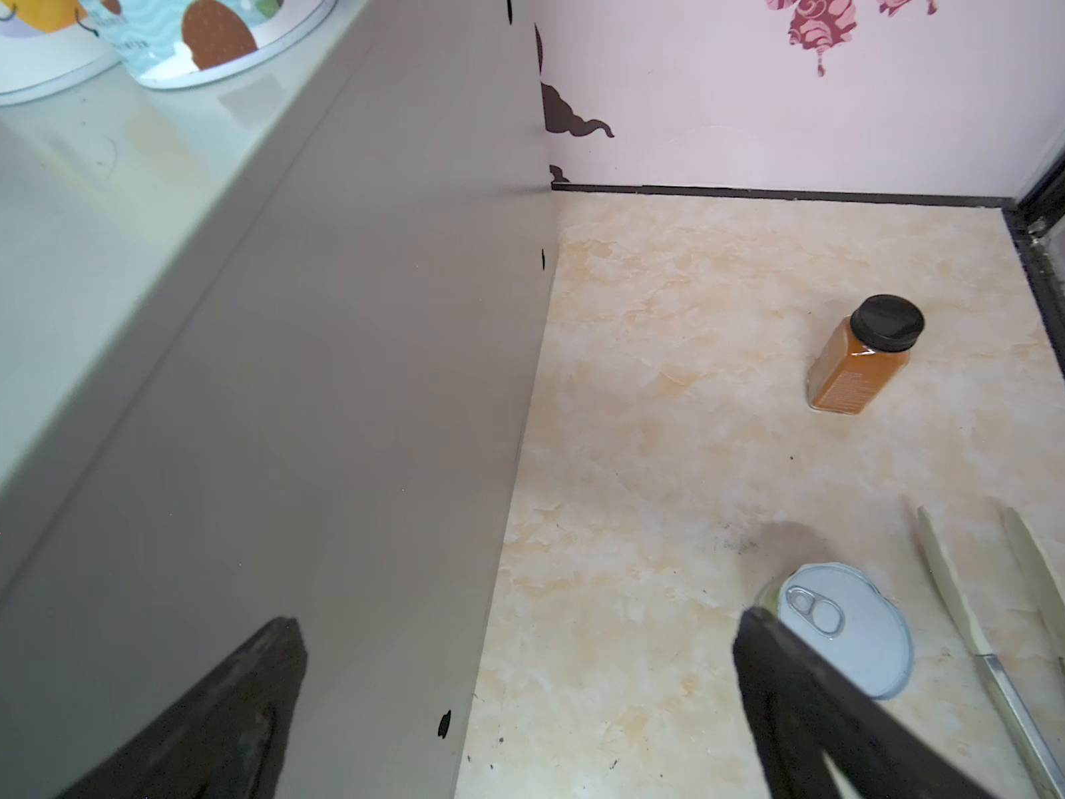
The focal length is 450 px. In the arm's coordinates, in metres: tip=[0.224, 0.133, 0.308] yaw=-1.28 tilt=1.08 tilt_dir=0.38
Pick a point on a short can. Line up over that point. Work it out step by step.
Short can: pixel (843, 636)
Going straight down, the gripper lands at: (582, 687)
Gap right in the picture ≈ 0.167 m
Gap up in the picture ≈ 0.021 m
Picture right, in the arm's axes = (cos(yaw), sin(yaw)) = (cos(-1.28), sin(-1.28)) = (0.287, -0.958)
Picture up, in the arm's axes = (-sin(yaw), cos(yaw)) = (0.958, 0.287)
Move = gap right × picture right + gap up × picture up = 0.167 × (0.287, -0.958) + 0.021 × (0.958, 0.287) = (0.068, -0.154) m
Goal = tip + move = (0.224, 0.133) + (0.068, -0.154) = (0.292, -0.021) m
Length of the move = √(0.068² + (-0.154)²) = 0.168 m
Lined up before the move (within 0.02 m)? 0.168 ≥ 0.02, so no
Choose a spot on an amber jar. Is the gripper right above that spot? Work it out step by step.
Amber jar: pixel (865, 357)
Going straight down, the gripper lands at: (582, 687)
Gap right in the picture ≈ 0.240 m
Gap up in the picture ≈ 0.194 m
Picture right, in the arm's axes = (cos(yaw), sin(yaw)) = (cos(-1.28), sin(-1.28)) = (0.287, -0.958)
Picture up, in the arm's axes = (-sin(yaw), cos(yaw)) = (0.958, 0.287)
Move = gap right × picture right + gap up × picture up = 0.240 × (0.287, -0.958) + 0.194 × (0.958, 0.287) = (0.255, -0.174) m
Goal = tip + move = (0.224, 0.133) + (0.255, -0.174) = (0.479, -0.041) m
Length of the move = √(0.255² + (-0.174)²) = 0.309 m
Lined up (within 0.02 m)? 0.309 ≥ 0.02, so no
